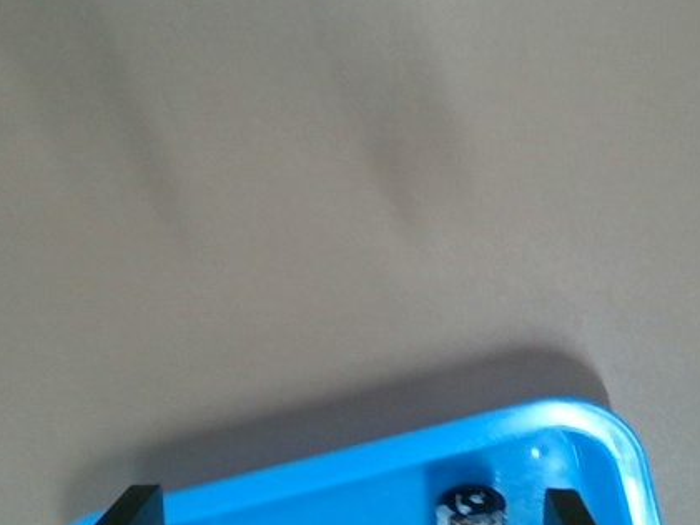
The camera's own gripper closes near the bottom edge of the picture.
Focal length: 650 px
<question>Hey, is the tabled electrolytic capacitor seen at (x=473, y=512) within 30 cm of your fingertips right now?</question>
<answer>Yes</answer>
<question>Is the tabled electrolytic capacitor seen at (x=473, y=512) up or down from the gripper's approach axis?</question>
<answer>Down</answer>
